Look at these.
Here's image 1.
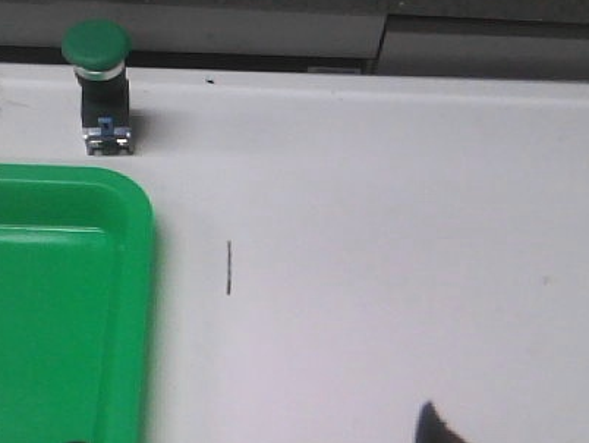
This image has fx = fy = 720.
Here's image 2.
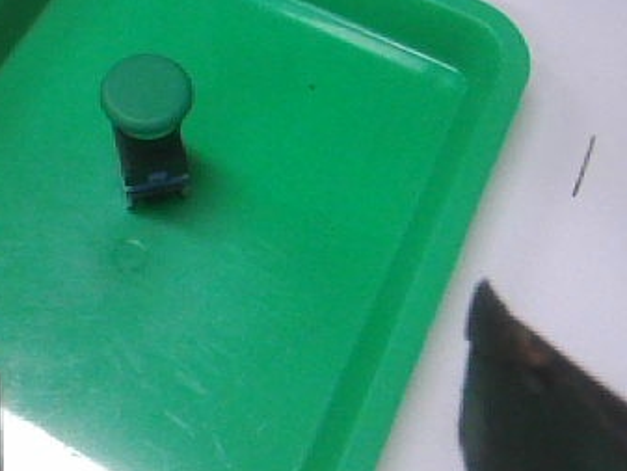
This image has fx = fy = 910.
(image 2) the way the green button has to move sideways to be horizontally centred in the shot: right.
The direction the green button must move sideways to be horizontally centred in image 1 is right.
